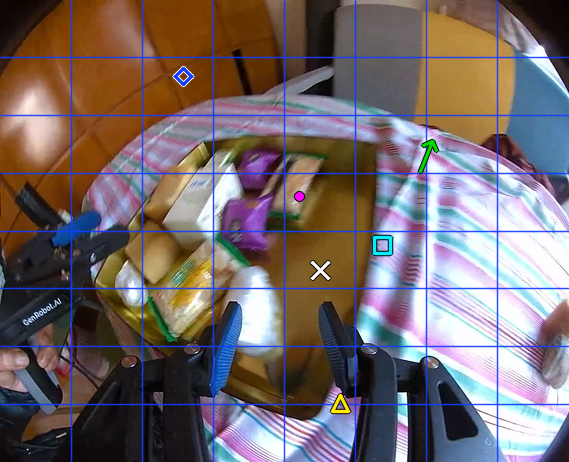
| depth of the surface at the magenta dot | 24.1cm |
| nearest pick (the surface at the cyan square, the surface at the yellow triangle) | the surface at the yellow triangle |
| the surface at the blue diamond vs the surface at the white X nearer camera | the surface at the white X |
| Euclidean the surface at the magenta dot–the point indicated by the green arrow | 29.8cm |
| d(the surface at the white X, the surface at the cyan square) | 7.1cm |
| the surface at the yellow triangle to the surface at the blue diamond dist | 114.2cm |
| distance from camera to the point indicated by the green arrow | 29.3cm |
